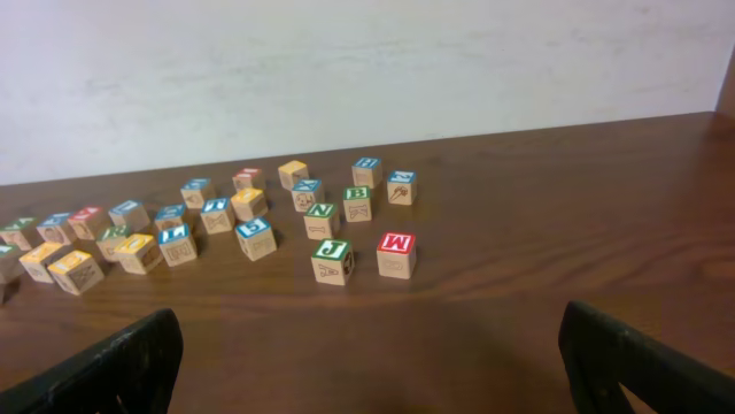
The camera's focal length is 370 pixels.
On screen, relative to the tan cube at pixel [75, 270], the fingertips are lower.
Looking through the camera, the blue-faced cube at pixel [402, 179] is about 440 millimetres away.
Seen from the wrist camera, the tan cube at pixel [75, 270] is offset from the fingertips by 288 millimetres to the left.
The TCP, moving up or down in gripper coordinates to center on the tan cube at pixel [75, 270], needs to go 140 millimetres down.
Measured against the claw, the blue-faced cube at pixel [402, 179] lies right.
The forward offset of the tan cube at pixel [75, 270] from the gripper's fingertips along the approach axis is 232 millimetres.
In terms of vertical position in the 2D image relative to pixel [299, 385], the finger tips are further up.
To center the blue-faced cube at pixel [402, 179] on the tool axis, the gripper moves 43 millimetres to the right and 84 millimetres down.
